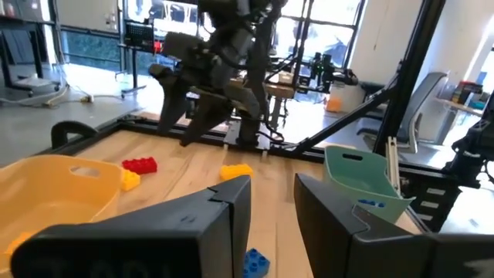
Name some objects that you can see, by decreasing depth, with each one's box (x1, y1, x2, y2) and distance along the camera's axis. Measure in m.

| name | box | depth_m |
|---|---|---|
| gray office chair | [357, 73, 448, 153] | 2.055 |
| green plastic basket | [323, 146, 414, 223] | 0.590 |
| red toy brick | [122, 157, 157, 175] | 0.515 |
| yellow toy brick | [121, 169, 140, 192] | 0.456 |
| orange container | [0, 155, 123, 278] | 0.367 |

